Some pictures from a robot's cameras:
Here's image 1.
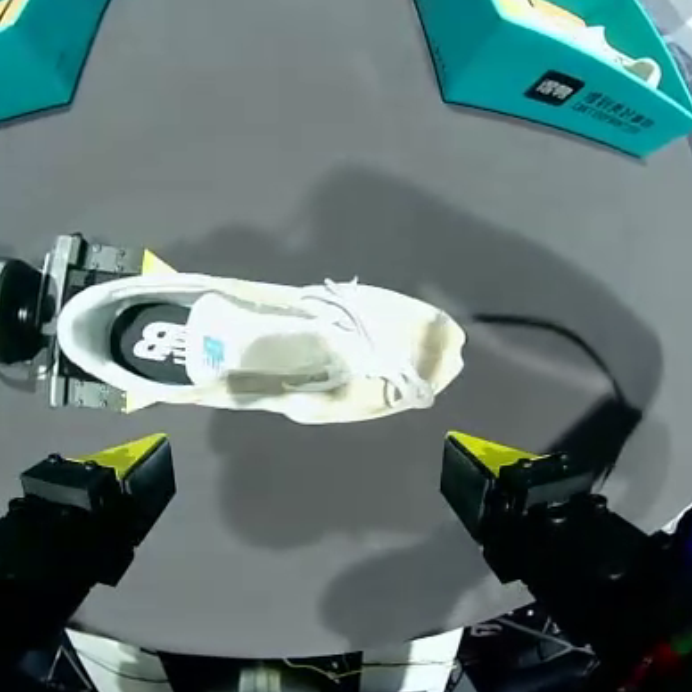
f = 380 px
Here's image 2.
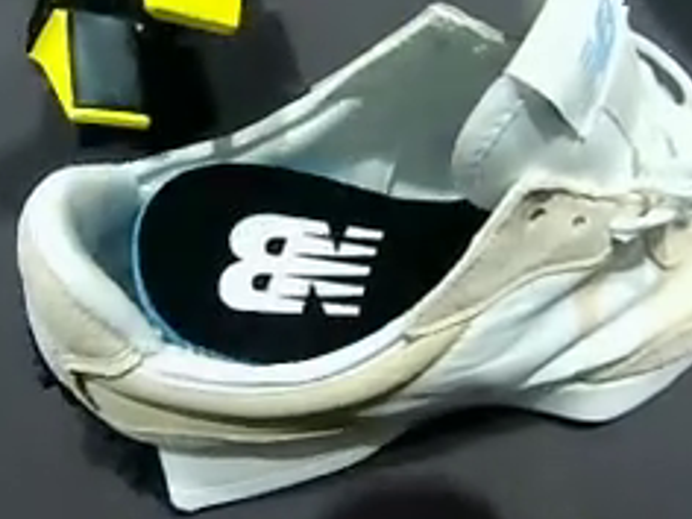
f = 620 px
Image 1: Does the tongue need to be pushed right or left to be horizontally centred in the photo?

right

